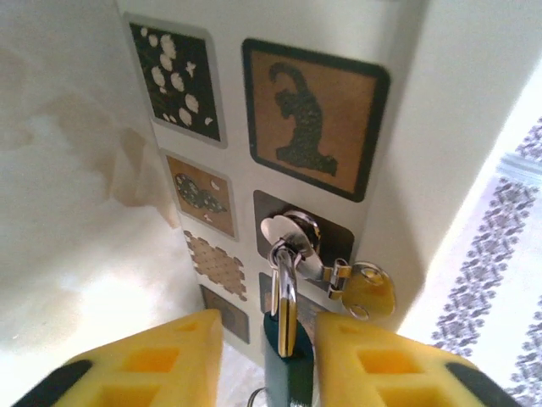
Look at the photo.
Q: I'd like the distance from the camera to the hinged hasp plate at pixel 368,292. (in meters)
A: 0.085 m.
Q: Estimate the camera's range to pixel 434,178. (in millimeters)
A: 61 mm.
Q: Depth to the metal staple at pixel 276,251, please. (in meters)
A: 0.088 m.
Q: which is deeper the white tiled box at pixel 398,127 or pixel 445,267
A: Pixel 445,267.
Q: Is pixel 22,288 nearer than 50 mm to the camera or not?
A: Nope.
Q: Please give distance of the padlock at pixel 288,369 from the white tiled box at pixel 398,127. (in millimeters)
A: 64 mm.
